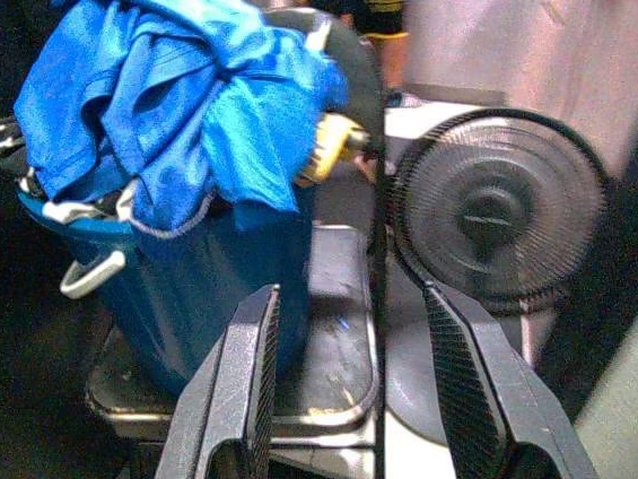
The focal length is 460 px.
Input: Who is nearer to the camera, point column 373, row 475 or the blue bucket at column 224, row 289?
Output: The blue bucket at column 224, row 289
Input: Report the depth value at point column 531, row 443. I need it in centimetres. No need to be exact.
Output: 7 centimetres
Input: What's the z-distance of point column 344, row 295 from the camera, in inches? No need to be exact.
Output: 27 inches
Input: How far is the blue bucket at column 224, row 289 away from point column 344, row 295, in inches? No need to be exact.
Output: 11 inches
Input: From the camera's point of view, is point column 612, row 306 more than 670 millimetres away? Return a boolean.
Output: False
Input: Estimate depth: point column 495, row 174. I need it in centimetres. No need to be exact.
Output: 69 centimetres
